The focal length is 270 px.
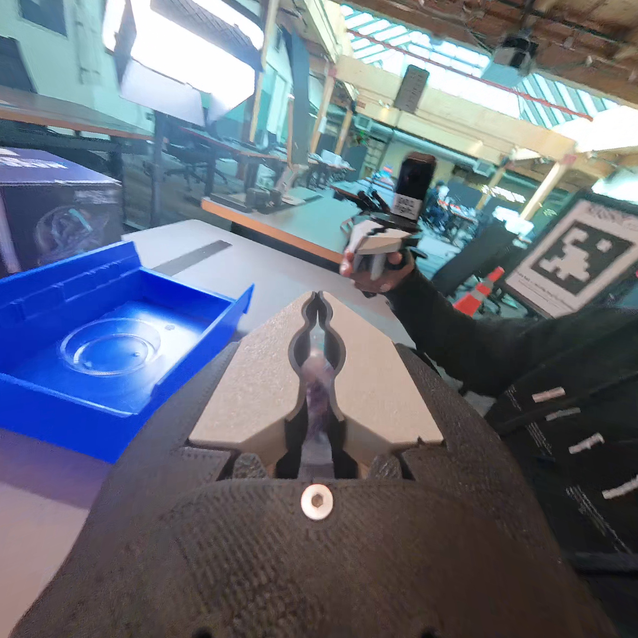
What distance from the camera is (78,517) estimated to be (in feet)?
0.74

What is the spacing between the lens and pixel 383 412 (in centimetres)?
7.2

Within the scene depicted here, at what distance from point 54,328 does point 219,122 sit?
19.282 ft

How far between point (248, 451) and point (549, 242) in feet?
3.22

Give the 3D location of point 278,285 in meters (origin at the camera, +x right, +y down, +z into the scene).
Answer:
(-0.103, -0.085, 0.685)

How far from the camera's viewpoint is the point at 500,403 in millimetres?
385

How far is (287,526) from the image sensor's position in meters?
0.05

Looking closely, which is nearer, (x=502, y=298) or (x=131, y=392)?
(x=131, y=392)

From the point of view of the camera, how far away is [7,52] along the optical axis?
5.590ft

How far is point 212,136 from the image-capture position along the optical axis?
305.9cm

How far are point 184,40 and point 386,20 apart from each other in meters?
5.47

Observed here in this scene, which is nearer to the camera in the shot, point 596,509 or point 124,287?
point 596,509

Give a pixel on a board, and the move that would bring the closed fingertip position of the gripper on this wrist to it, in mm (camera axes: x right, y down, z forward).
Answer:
(583, 257), offset (669, -141, 524)

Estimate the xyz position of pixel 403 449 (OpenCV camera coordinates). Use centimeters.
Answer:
(2.0, 3.1, 6.3)

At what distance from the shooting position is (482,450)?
6.3 centimetres

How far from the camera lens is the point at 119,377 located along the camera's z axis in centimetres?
34.0

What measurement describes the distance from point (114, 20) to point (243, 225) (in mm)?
503

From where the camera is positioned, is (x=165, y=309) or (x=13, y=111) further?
(x=13, y=111)
